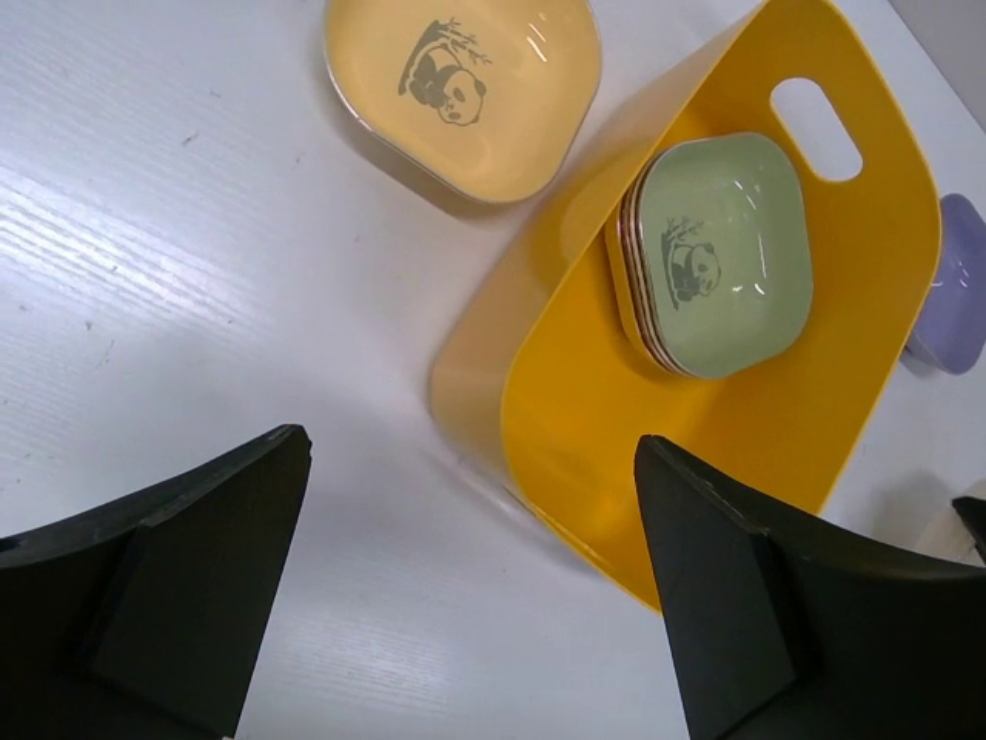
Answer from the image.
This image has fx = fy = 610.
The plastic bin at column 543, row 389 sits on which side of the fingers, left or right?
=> Right
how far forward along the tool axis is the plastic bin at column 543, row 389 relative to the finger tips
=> 15.2 centimetres
